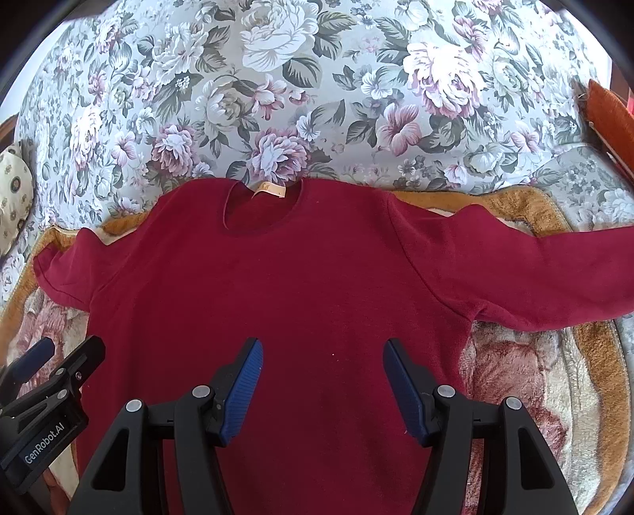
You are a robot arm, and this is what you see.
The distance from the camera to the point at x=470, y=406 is 6 cm.
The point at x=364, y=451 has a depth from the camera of 12 cm.
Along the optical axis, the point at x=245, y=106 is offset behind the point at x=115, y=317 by 5 cm.
